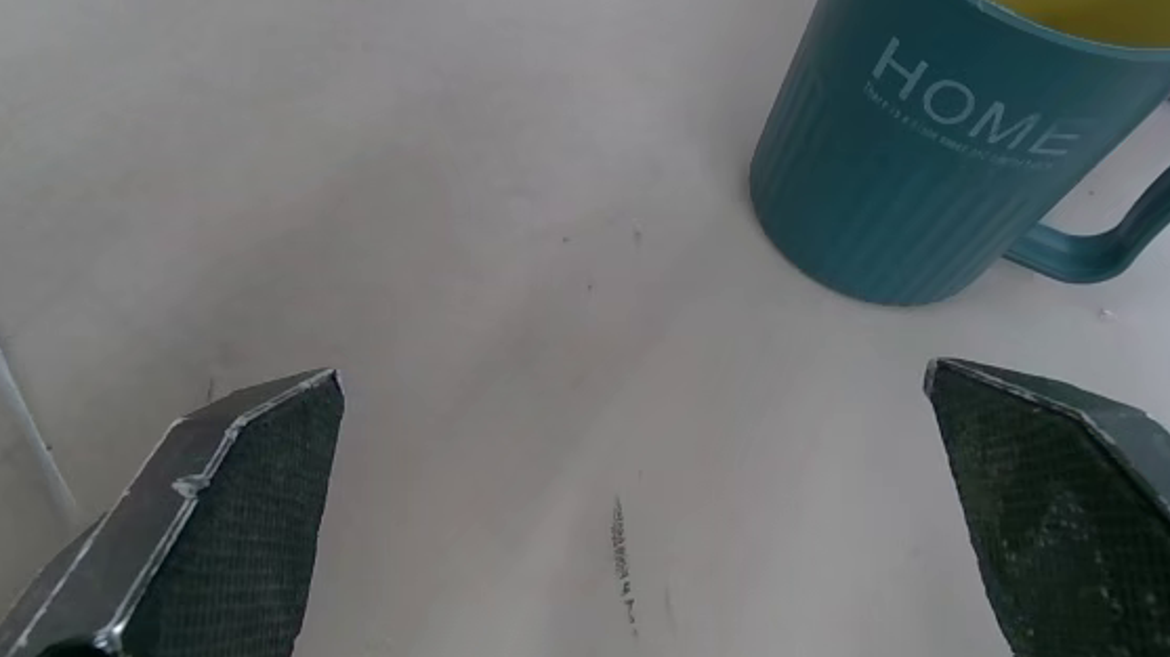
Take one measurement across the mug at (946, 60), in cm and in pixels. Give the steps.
Physical size ≈ 6.6 cm
Edge pixels: (816, 5), (1127, 137)
Size in the image = √((1127 − 816)² + (137 − 5)²) = 338 px
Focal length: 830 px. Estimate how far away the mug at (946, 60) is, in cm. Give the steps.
Depth = focal length × physical size / size in the image = 830 × 6.6 / 338 = 16.2 cm
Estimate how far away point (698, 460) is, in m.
0.182
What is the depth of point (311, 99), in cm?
22.9
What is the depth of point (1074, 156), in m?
0.162
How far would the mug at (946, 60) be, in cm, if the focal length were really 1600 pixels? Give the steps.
Depth = focal length × physical size / size in the image = 1600 × 6.6 / 338 = 31.2 cm
